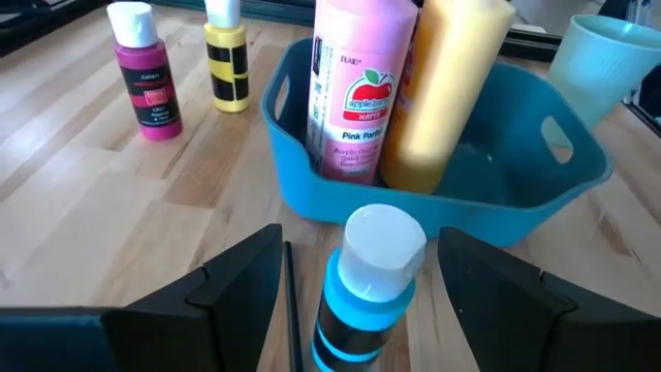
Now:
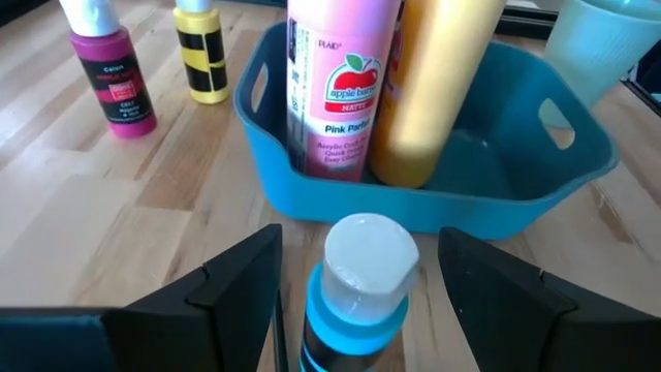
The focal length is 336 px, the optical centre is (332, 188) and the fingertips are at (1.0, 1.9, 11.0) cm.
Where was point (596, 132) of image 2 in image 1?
[593, 147]
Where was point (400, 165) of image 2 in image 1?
[409, 173]
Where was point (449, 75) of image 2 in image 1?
[456, 90]
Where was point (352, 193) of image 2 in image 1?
[365, 195]
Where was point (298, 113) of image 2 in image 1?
[319, 120]
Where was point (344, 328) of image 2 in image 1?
[359, 304]
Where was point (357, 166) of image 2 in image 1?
[370, 172]
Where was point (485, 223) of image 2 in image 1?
[488, 229]
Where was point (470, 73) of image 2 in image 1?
[476, 90]
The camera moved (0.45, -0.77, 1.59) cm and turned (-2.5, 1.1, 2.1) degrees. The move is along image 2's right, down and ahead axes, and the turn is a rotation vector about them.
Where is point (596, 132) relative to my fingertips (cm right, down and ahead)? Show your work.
Match in image 1: (593, 147)
Lens distortion: small
With the camera's turn undone = (593, 147) rotated by (2.5, -1.1, -2.1) degrees = (583, 123)
Parallax in x = 583 - 596 = -13 px
Pixels from centre = 583 - 332 = 251 px
Depth = (focal length · move right - pixels from centre · move ahead) / parallax = (336 · 0.45 - 251 · 1.59) / (-13) = (151.2 - 399.09) / (-13) = -247.89 / (-13) = 19.1 cm
Right of the camera ≈ 15.2 cm
Down from the camera ≈ -3.2 cm
From the fingertips = (right, down, depth) - fingertips = (15.2, -3.2, 19.1) - (1.0, 1.9, 11.0) = (14.2, -5.1, 8.1) cm
Would closing now pinch that exact spot? no
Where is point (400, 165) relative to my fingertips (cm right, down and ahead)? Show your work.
Match in image 1: (409, 173)
Lens distortion: small
With the camera's turn undone = (409, 173) rotated by (2.5, -1.1, -2.1) degrees = (402, 156)
Parallax in y = 156 - 165 = -9 px, too small to triangulate
Depth ≈ 23.0 cm
Right of the camera = (x - centre x) · depth / focal length = (400 - 332) · 23.0 / 336 = 4.7 cm
Down from the camera = (y - centre y) · depth / focal length = (165 - 188) · 23.0 / 336 = -1.6 cm
From the fingertips = (right, down, depth) - fingertips = (4.7, -1.6, 23.0) - (1.0, 1.9, 11.0) = (3.7, -3.5, 12.0) cm
Would closing now pinch that exact spot? no
